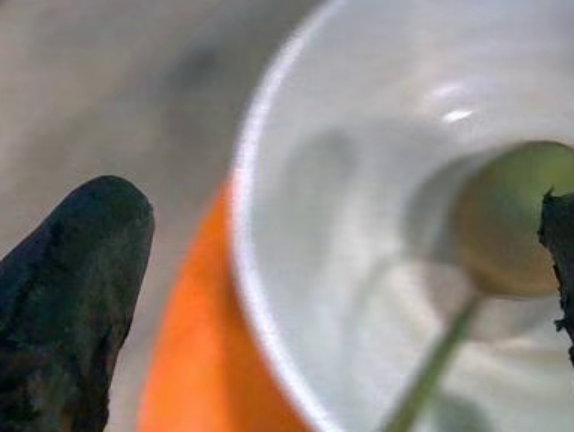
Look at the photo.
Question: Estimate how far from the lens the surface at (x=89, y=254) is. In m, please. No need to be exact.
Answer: The surface at (x=89, y=254) sits 0.08m from the camera.

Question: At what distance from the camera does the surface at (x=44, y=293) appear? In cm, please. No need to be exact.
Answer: Relative to the camera, the surface at (x=44, y=293) sits at a depth of 7cm.

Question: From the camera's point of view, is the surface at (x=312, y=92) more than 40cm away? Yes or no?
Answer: no

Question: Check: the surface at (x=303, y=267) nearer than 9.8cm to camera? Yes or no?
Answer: no

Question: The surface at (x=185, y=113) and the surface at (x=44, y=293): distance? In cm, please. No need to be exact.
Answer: The surface at (x=44, y=293) lies at a distance from the surface at (x=185, y=113) of about 19cm.

